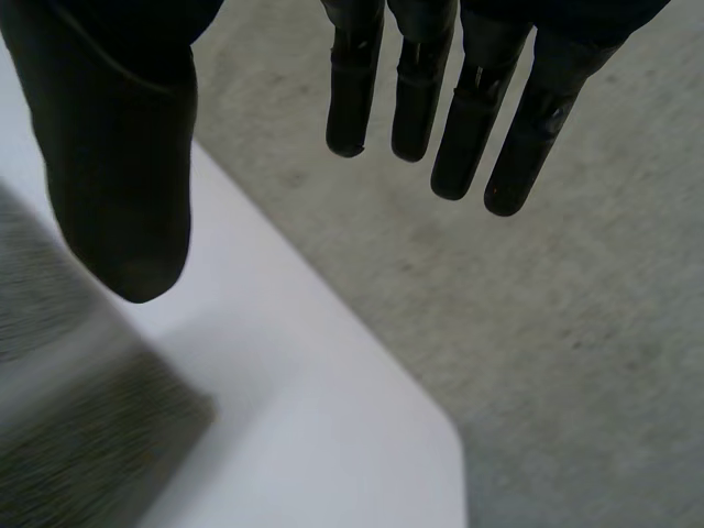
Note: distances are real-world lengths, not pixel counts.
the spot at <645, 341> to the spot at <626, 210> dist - 0.177 m.
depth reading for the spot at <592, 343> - 0.580 m.
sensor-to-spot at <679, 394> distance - 0.569 m.
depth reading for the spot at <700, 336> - 0.548 m.
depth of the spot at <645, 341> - 0.565 m.
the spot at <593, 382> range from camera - 0.591 m.
